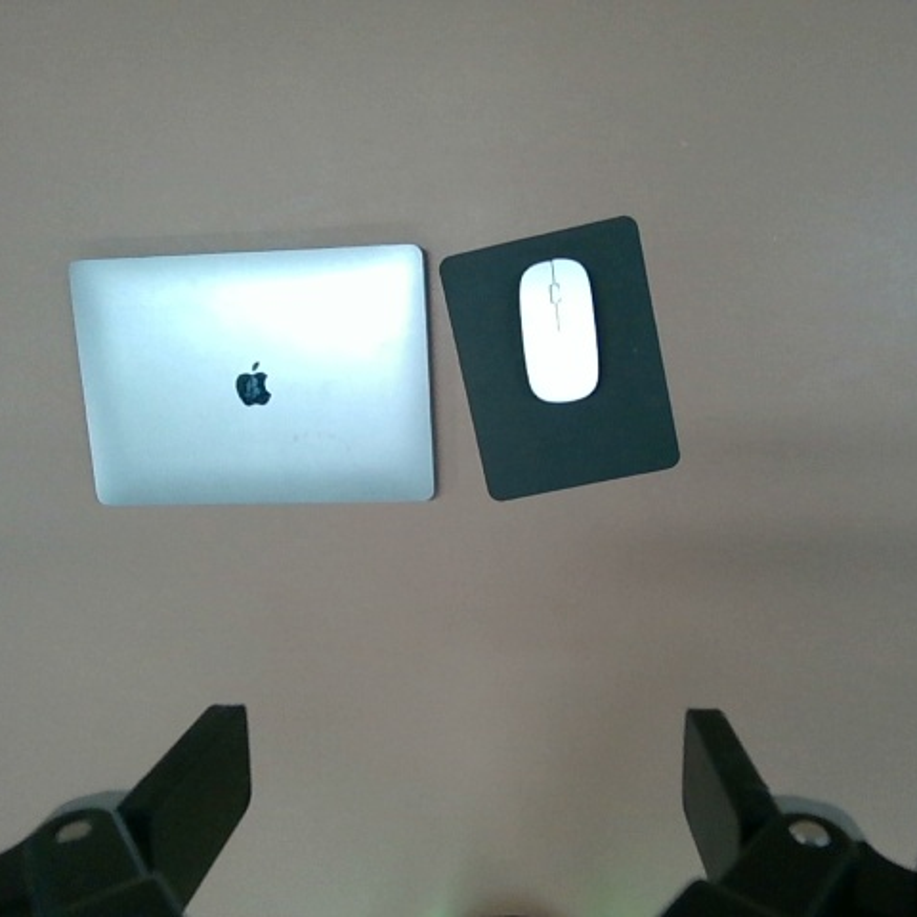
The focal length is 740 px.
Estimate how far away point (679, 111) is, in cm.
57.5
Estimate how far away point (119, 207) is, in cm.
61.4
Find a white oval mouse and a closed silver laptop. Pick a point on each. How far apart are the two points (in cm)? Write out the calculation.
White oval mouse: at (560, 331), depth ≈ 58.3 cm
Closed silver laptop: at (255, 377), depth ≈ 62.2 cm
Offset in the image plane ≈ 25.7 cm
Depth offset = 62.2 − 58.3 = 3.9 cm
Straight-line distance = √(offset in the image plane² + depth offset²) = √(25.7² + 3.9²) = 26.0 cm
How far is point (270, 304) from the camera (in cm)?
61.1
